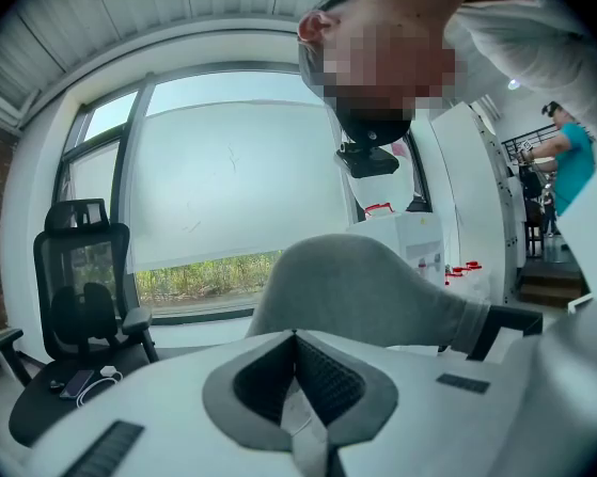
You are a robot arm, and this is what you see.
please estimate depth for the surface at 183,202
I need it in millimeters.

905mm.

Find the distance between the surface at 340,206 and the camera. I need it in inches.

45.9in.

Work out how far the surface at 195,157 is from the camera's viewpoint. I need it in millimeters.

940mm.

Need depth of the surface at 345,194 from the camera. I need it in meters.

1.160m.

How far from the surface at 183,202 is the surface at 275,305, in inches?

40.9in.

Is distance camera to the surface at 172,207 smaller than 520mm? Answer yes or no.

No.

